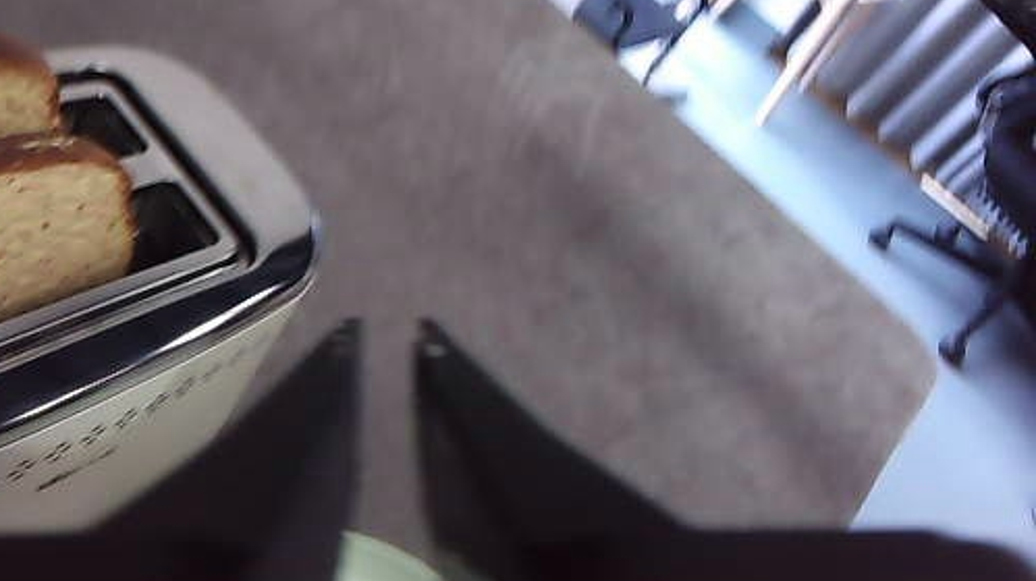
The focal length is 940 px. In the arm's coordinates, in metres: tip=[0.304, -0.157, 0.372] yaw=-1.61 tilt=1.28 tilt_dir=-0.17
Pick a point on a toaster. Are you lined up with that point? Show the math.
Toaster: at (32, 424)
Spot straight below the gripper: below the picture
Gap right in the picture ≈ -0.046 m
Gap up in the picture ≈ 0.106 m
Picture right, in the arm's axes = (cos(yaw), sin(yaw)) = (cos(-1.61), sin(-1.61)) = (-0.039, -0.999)
Picture up, in the arm's axes = (-sin(yaw), cos(yaw)) = (0.999, -0.039)
Move = gap right × picture right + gap up × picture up = -0.046 × (-0.039, -0.999) + 0.106 × (0.999, -0.039) = (0.108, 0.042) m
Goal = tip + move = (0.304, -0.157) + (0.108, 0.042) = (0.412, -0.115) m
Length of the move = √(0.108² + 0.042²) = 0.116 m
Lined up (within 0.02 m)? 0.116 ≥ 0.02, so no
